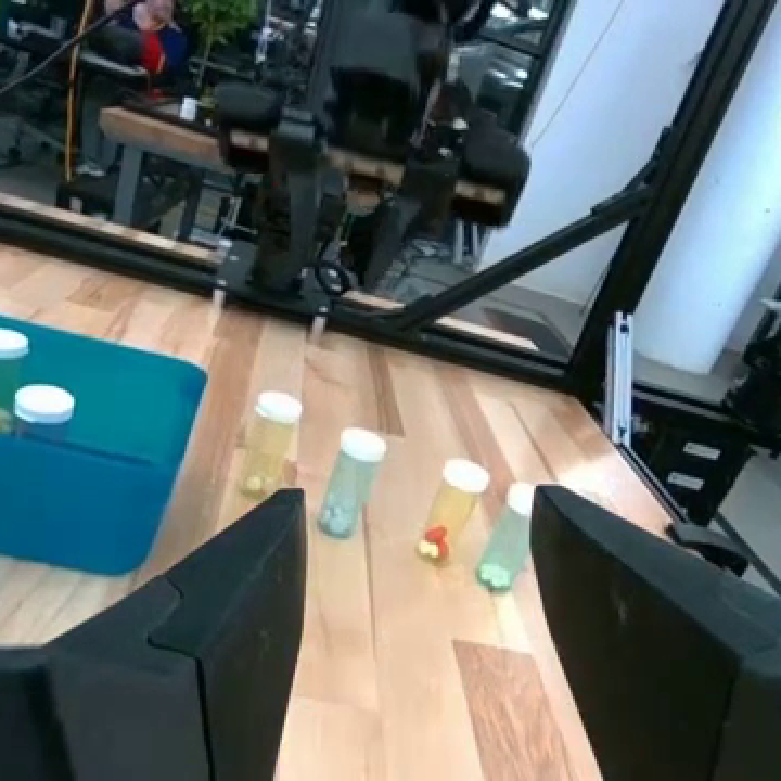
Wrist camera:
> If the gripper moved a little to the right in this view, would it get closer to the white cap seen at (x=42, y=400)?
no
> After a horizontal flip of this photo, the pill bottle seen at (x=278, y=404) would be on which side of the gripper: right or left?
right
> Which half of the photo would you search to find the white cap seen at (x=42, y=400), left or right?
left
> Seen from the wrist camera, should the robot steer its gripper left or right to retreat from the pill bottle seen at (x=278, y=404)?
right
